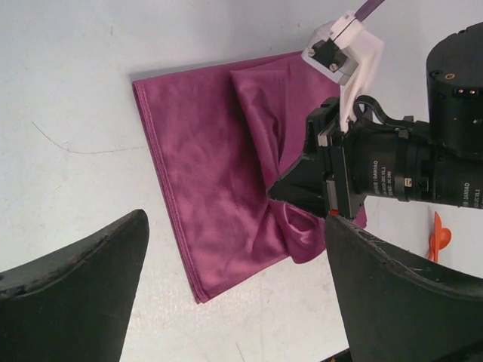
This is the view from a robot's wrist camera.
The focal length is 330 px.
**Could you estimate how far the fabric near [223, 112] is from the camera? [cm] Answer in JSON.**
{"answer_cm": 35.7}

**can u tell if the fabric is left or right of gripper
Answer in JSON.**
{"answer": "left"}

